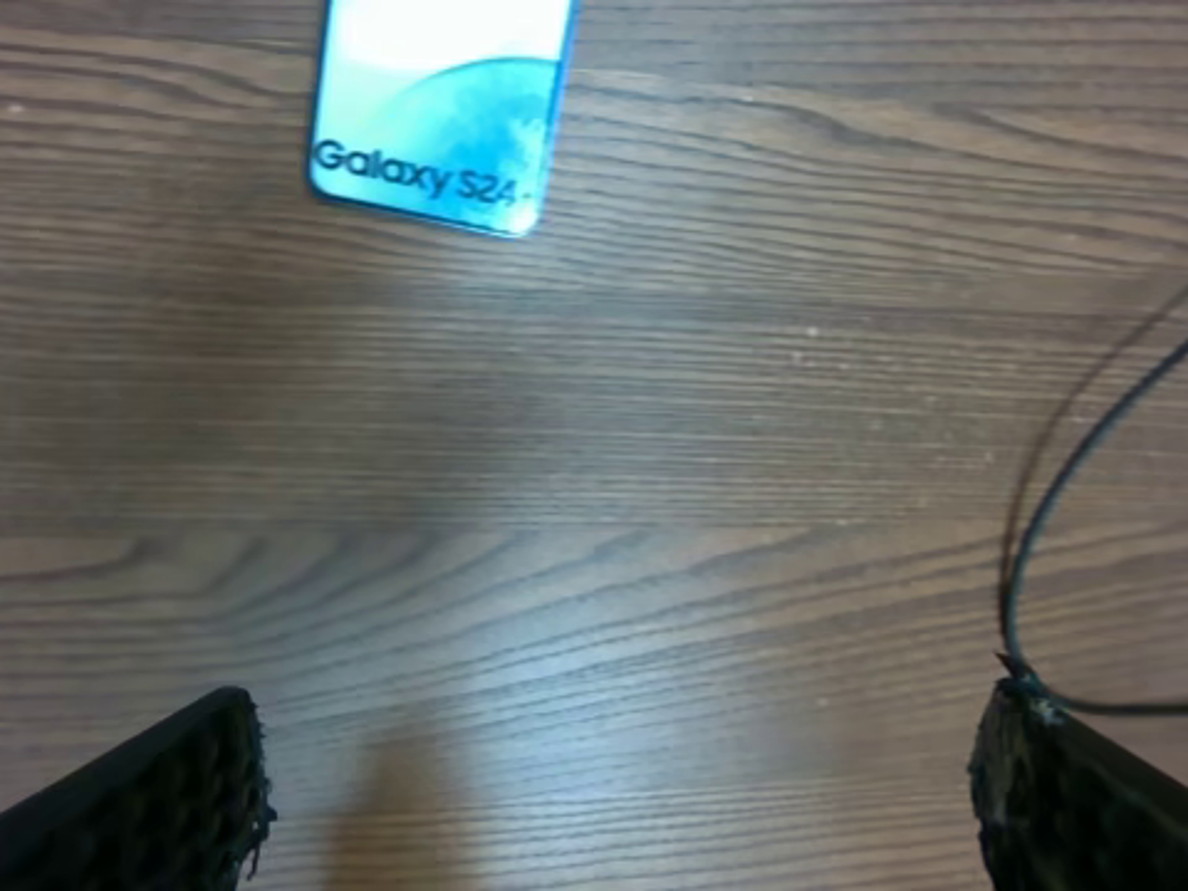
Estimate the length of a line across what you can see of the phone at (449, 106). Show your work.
Real size ≈ 7.5 cm
Edges: (318, 89), (556, 120)
Apparent size = sqrt((556 - 318)^2 + (120 - 89)^2) = 240 px
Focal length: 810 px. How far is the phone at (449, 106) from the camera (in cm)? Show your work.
Distance = focal length * real size / apparent size = 810 * 7.5 / 240 = 25.3 cm
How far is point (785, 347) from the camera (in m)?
0.307
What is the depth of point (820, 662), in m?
0.347
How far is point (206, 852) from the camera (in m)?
0.083
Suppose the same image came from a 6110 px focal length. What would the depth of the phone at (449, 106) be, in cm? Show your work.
Distance = focal length * real size / apparent size = 6110 * 7.5 / 240 = 190.9 cm
